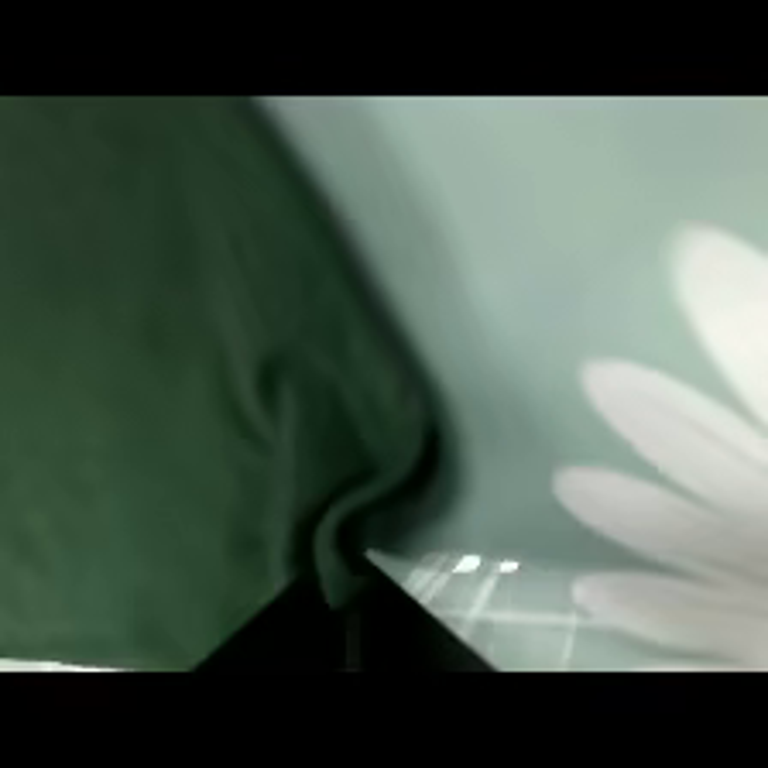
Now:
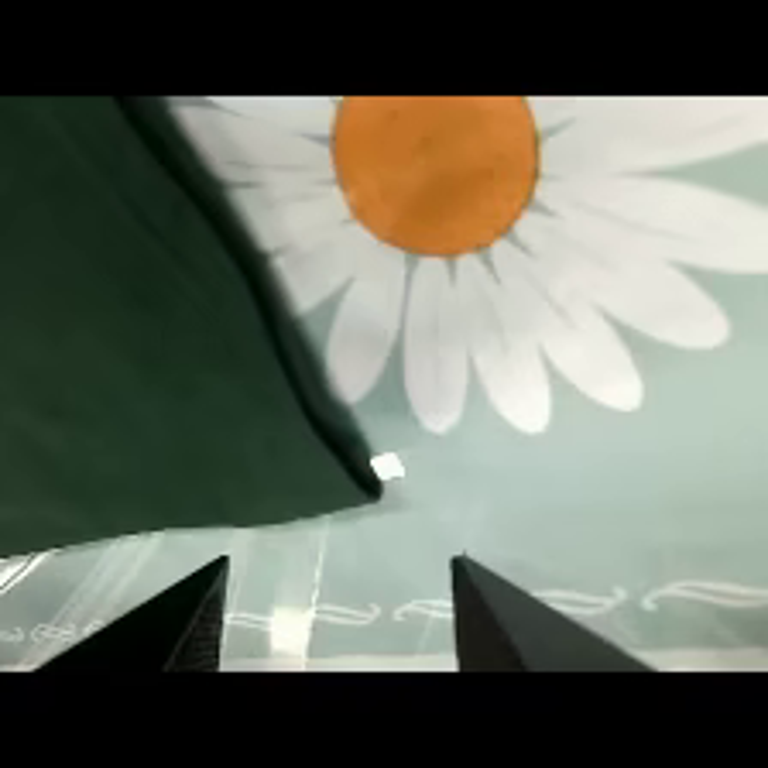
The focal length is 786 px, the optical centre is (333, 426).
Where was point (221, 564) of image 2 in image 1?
on the gripper
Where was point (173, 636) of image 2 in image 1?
on the gripper
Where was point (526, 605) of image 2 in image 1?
on the gripper
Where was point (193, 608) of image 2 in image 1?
on the gripper
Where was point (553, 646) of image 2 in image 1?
on the gripper
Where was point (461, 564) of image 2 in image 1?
on the gripper
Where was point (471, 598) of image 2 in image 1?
on the gripper
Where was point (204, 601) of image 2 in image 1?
on the gripper
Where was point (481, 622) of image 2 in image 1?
on the gripper
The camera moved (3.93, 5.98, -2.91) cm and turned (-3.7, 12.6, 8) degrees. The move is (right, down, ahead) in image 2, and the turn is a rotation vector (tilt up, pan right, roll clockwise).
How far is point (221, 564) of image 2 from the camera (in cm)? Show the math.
In image 1: it moves with the camera, so can't triangulate
Depth ≈ 18.9 cm
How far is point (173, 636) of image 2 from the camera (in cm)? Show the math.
In image 1: it moves with the camera, so can't triangulate
Depth ≈ 14.7 cm
